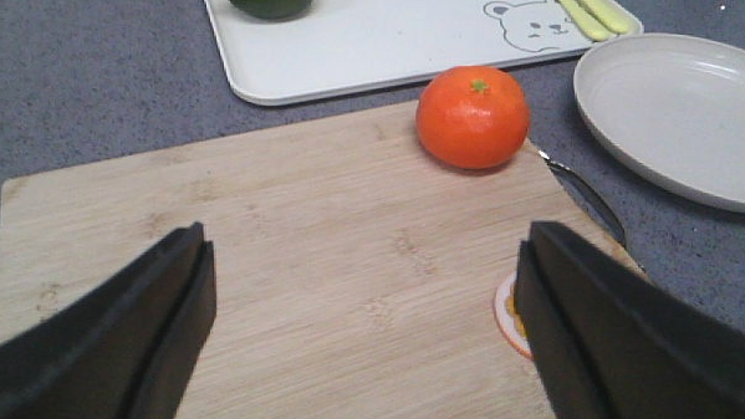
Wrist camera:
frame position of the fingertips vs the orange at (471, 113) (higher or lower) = Lower.
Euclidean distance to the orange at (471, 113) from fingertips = 10.3 inches.
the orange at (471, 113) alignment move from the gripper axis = Right by 2.6 inches / down by 2.0 inches.
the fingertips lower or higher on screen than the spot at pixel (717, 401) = Higher.
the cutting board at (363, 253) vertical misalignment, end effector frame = Down by 4.5 inches.
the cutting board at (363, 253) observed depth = 13.4 inches.
